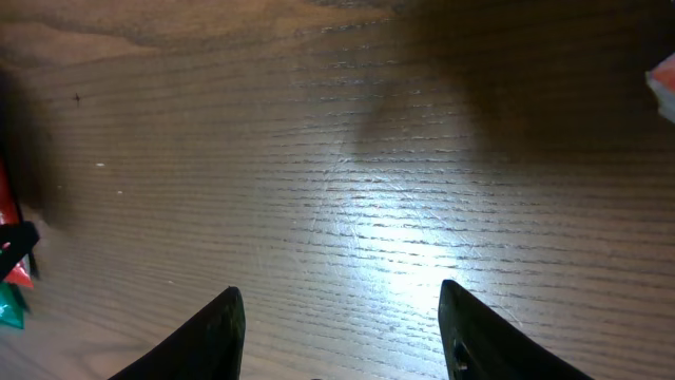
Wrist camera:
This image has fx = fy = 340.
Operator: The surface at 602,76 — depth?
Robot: 98 millimetres.
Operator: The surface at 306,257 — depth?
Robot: 158 millimetres.
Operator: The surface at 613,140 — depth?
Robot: 102 millimetres.
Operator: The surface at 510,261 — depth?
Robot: 126 millimetres.
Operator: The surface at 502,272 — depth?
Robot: 129 millimetres.
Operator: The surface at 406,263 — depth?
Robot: 141 millimetres.
